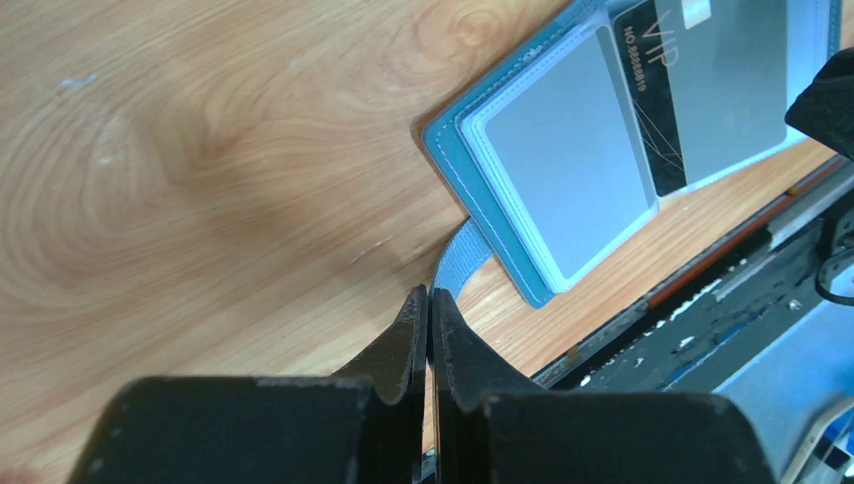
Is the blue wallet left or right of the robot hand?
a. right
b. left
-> a
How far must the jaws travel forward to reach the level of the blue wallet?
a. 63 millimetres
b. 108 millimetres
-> a
